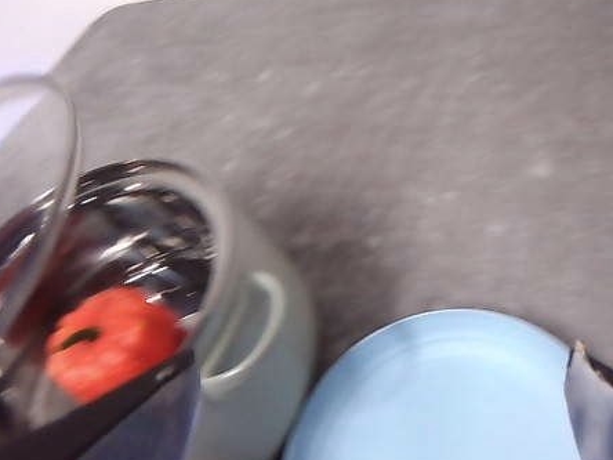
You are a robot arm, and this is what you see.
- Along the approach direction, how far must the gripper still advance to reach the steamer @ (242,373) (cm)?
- 15.9 cm.
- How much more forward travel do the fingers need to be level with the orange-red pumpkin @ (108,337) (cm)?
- 22.5 cm.
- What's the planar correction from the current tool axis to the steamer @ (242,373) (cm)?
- Left by 7.2 cm, then down by 10.5 cm.
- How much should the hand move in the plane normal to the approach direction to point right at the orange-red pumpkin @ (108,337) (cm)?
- Left by 17.0 cm, then down by 12.1 cm.
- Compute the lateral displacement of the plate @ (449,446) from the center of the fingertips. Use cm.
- Right by 4.0 cm.
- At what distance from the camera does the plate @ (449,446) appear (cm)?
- 37.7 cm.
